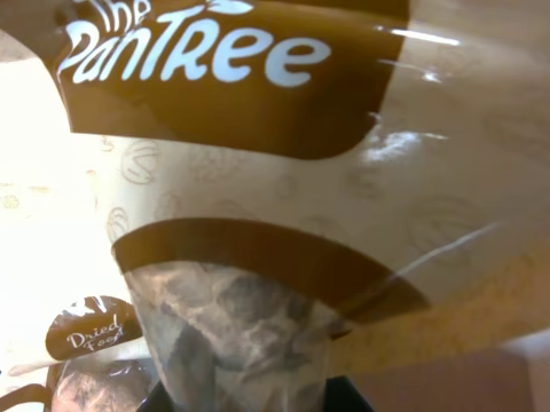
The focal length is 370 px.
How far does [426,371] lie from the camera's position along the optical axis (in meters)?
0.606

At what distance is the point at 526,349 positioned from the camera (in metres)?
0.669

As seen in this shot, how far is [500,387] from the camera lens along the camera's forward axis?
619 millimetres

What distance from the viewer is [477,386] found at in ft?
2.004

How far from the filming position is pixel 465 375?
61.6 cm

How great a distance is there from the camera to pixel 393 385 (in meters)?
0.580

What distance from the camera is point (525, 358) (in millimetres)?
663

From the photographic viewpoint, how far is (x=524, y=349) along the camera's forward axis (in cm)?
67.1
